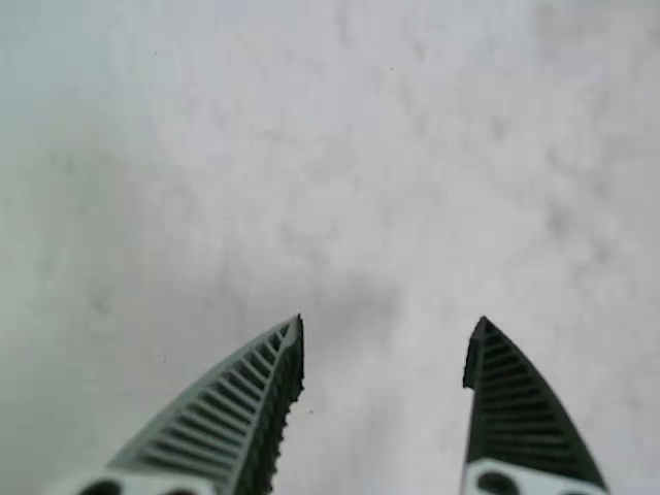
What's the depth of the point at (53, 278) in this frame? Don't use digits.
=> Sixteen centimetres
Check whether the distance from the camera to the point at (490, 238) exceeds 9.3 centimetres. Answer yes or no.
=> Yes
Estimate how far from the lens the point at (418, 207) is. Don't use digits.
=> Fifteen centimetres
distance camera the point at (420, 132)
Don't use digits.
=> Fifteen centimetres
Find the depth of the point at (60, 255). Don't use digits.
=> Sixteen centimetres
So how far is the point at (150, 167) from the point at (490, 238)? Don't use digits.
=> Eleven centimetres
